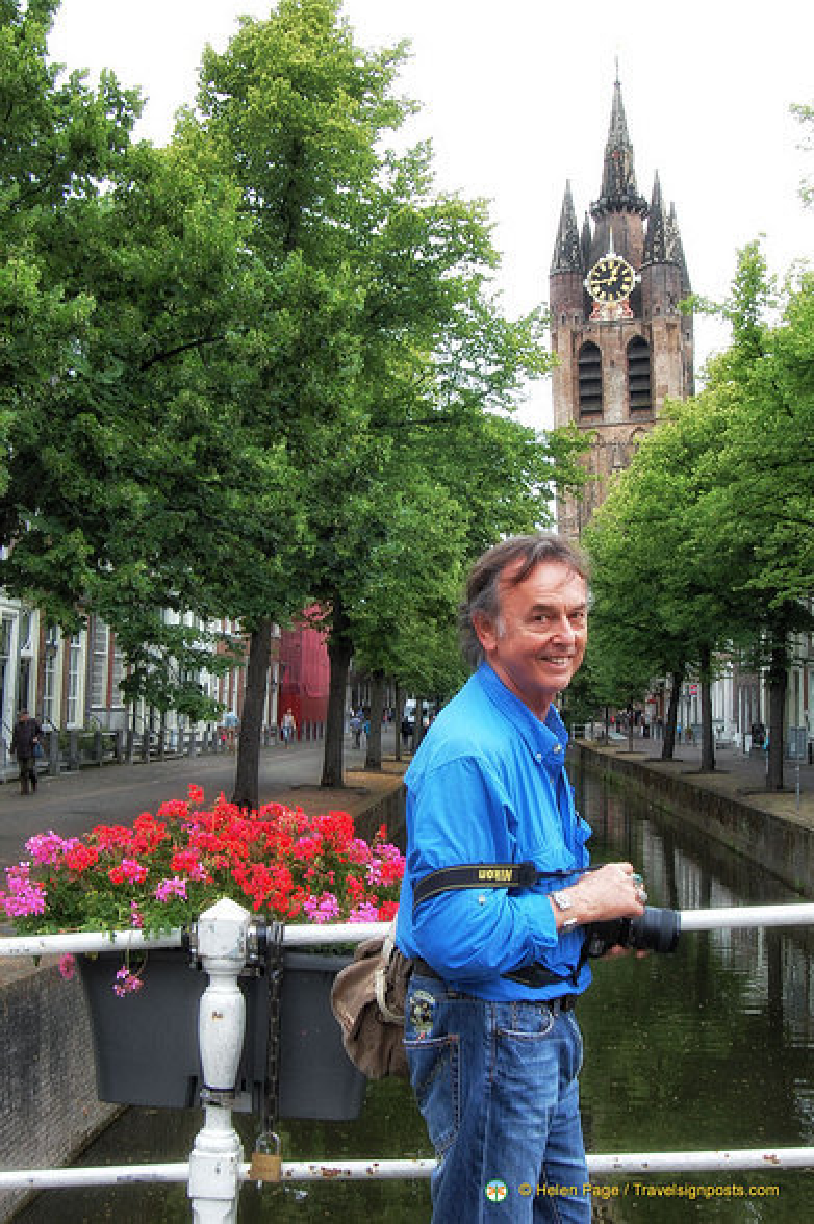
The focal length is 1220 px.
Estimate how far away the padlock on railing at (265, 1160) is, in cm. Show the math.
Edge pixels: (266, 1130), (265, 1184)
Physical size ≈ 11.9 cm
Size in pixels = sqrt((266 - 265)^2 + (1184 - 1130)^2) = 54 px
Distance = focal length * physical size / size in pixels = 1220 * 11.9 / 54 = 268.9 cm
